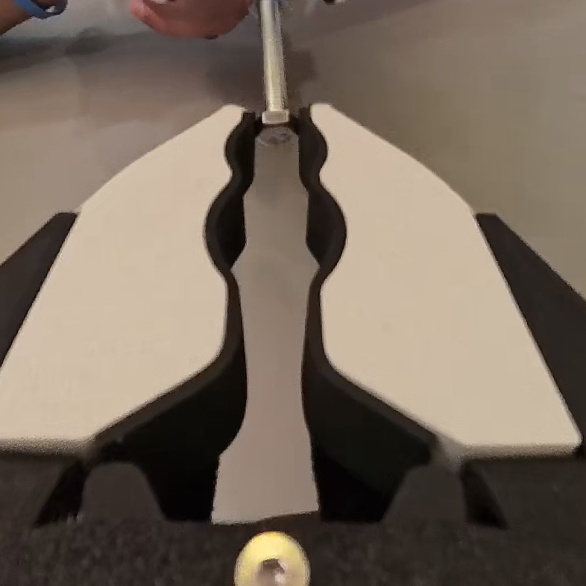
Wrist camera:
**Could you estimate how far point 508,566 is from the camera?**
roughly 2.2 inches

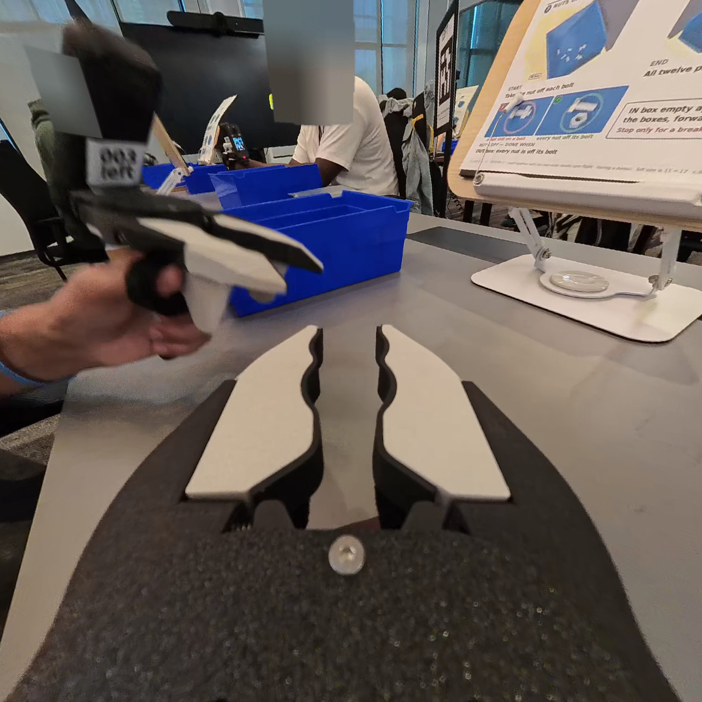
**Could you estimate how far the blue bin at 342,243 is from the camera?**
roughly 15.7 inches

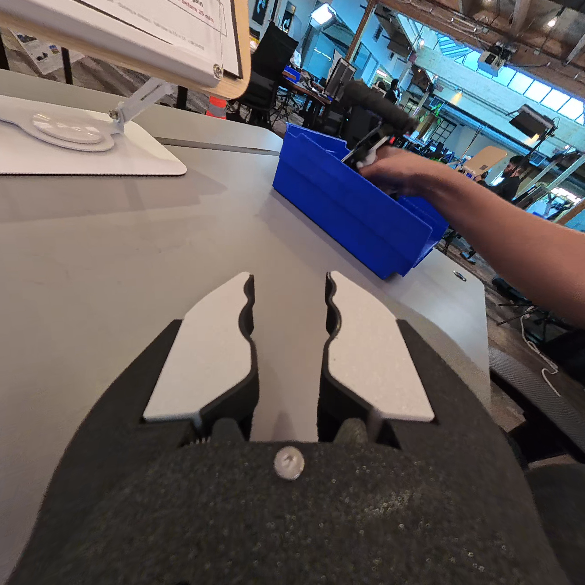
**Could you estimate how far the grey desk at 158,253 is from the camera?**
roughly 9.1 inches

